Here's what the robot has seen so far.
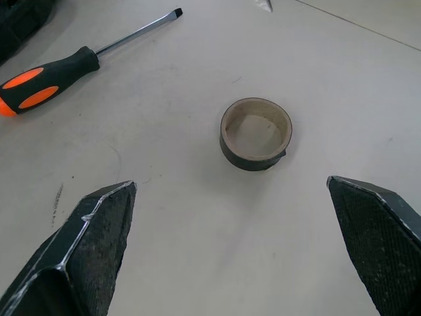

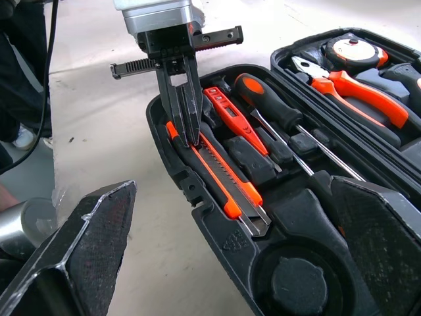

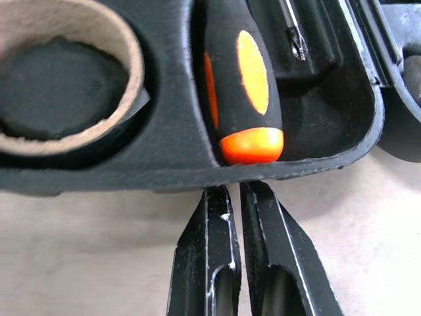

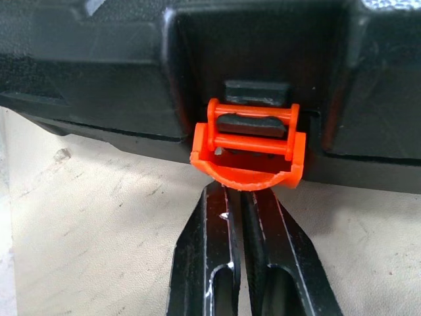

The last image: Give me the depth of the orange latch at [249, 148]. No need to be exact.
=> 6 cm.
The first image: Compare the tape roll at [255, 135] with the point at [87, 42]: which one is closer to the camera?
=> The tape roll at [255, 135].
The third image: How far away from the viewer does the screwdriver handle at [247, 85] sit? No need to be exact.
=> 9 cm.
